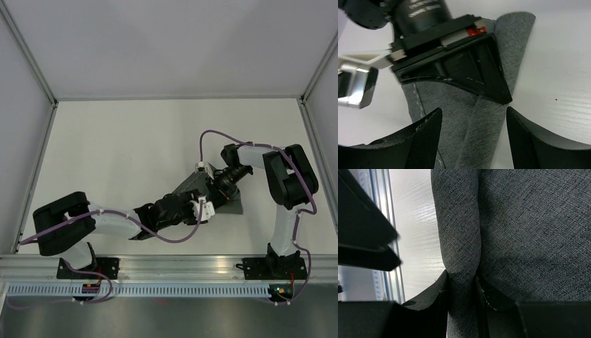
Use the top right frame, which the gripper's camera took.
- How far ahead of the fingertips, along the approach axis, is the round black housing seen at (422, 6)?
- Around 2.8 inches.
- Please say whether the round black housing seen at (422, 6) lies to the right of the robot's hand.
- No.
